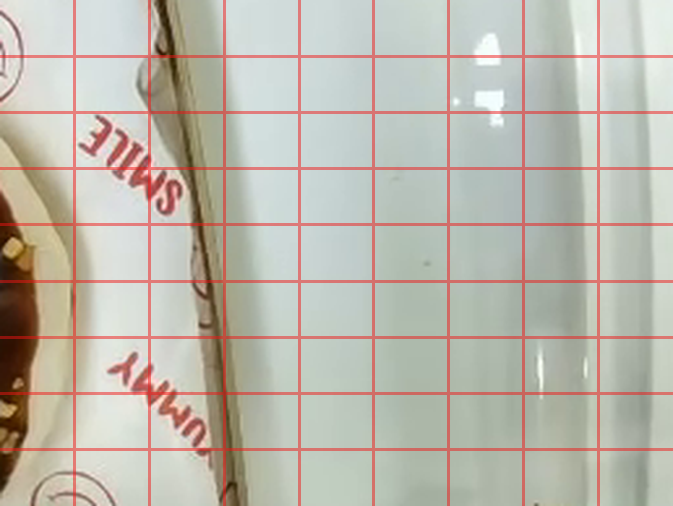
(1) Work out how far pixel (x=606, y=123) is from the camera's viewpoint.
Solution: 5.1 in
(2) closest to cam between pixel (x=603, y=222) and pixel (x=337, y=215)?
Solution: pixel (x=603, y=222)
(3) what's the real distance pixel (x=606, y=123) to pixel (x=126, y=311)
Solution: 3.4 in
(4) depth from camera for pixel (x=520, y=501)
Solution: 6.5 in
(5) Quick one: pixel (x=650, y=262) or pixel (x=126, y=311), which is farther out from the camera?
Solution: pixel (x=126, y=311)
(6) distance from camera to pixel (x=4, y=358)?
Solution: 5.3 in
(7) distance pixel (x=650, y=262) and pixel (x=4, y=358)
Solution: 3.8 in
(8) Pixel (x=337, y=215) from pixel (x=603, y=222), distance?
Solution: 1.7 in
